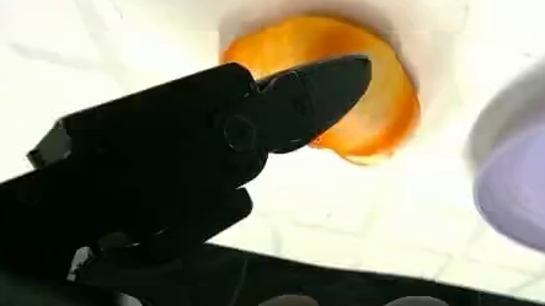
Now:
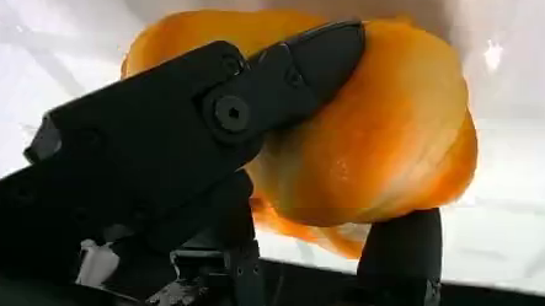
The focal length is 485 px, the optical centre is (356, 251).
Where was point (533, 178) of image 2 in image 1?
[445, 187]
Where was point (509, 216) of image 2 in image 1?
[432, 215]
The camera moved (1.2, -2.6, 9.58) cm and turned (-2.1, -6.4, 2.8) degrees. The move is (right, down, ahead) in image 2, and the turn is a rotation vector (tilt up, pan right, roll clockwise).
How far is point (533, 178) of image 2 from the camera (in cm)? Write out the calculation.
Same point in image 1: (445, 187)
Lens distortion: small
Without the rotation = (445, 187) rotated by (2.1, 6.4, -2.8) degrees = (499, 161)
Disparity in x = 499 - 533 = -34 px
Pixels from centre = 499 - 356 = 143 px
Depth = (focal length * move right - pixels from centre * move ahead) / disparity = (485 * 1.2 - 143 * 9.58) / (-34) = (582 - 1369.94) / (-34) = -787.94 / (-34) = 23.2 cm
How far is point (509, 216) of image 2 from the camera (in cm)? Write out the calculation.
Same point in image 1: (432, 215)
Lens distortion: small
Without the rotation = (432, 215) rotated by (2.1, 6.4, -2.8) degrees = (487, 191)
Disparity in y = 191 - 216 = -25 px
Pixels from centre = 191 - 251 = -60 px
Depth = (focal length * move down - pixels from centre * move ahead) / disparity = (485 * (-2.6) - (-60) * 9.58) / (-25) = (-1261 - (-574.8)) / (-25) = -686.2 / (-25) = 27.4 cm
